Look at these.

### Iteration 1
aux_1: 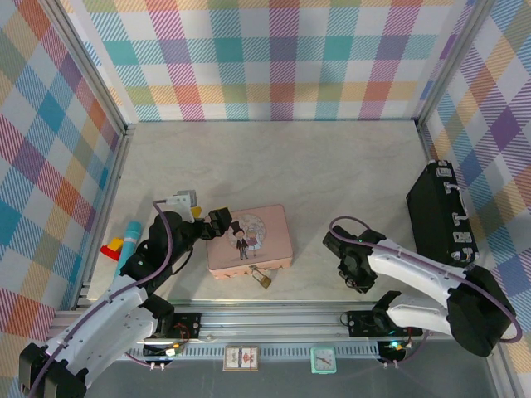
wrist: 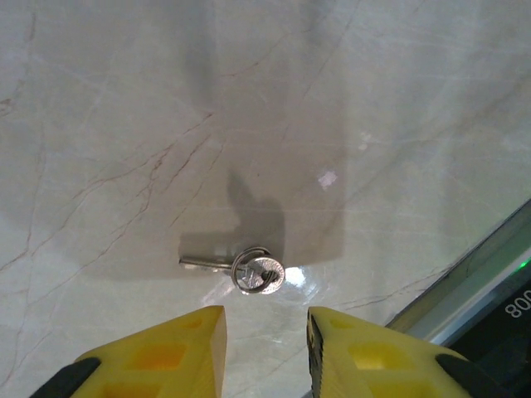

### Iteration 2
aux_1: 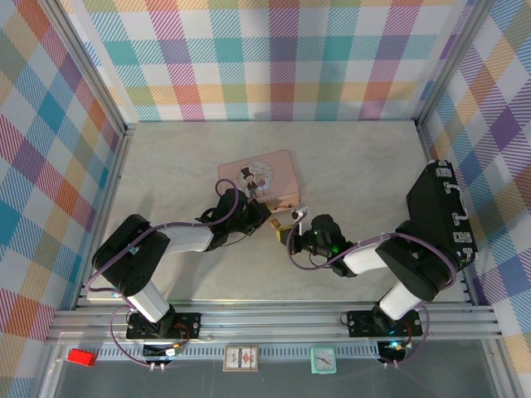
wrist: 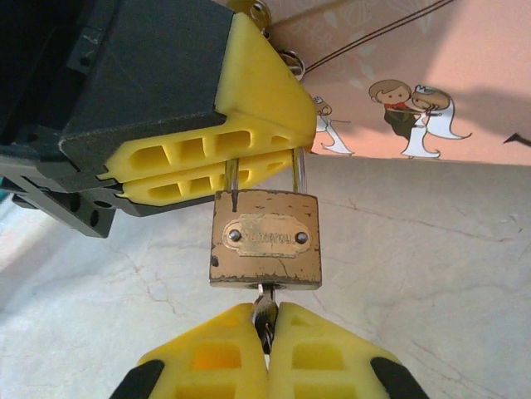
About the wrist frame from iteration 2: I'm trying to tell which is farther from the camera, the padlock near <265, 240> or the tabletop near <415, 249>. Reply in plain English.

Probably the tabletop.

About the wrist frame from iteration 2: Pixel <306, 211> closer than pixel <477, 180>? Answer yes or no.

yes

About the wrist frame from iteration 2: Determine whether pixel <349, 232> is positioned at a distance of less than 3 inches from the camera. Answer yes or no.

no

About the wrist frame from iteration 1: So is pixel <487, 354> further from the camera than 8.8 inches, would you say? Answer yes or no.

no

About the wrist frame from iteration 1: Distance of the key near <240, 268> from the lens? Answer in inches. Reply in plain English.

Estimated at 4.2 inches.

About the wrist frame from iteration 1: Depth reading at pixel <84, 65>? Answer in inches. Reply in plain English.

3.4 inches from the camera.

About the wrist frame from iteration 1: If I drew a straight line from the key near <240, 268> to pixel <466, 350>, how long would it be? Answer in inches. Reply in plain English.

~3.7 inches

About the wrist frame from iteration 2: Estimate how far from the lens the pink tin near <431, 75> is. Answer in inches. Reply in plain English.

Its depth is about 3.8 inches.

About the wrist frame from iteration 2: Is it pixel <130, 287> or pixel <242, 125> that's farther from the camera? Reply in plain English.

Pixel <130, 287>, I'd say.

